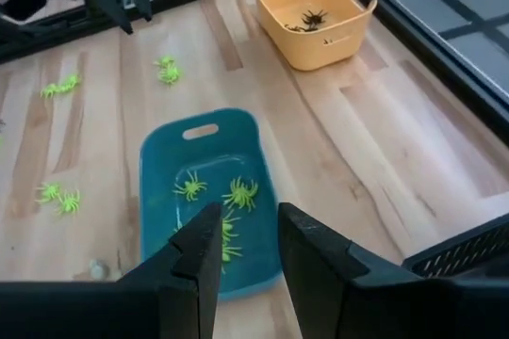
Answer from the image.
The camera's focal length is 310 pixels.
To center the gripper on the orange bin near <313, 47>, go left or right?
Should be right.

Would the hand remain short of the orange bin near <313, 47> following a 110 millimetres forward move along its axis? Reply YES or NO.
YES

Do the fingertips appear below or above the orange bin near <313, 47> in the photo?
The fingertips appear below the orange bin near <313, 47> in the photo.

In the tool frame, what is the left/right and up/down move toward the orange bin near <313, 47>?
Go 81 millimetres to the right and 60 millimetres up.

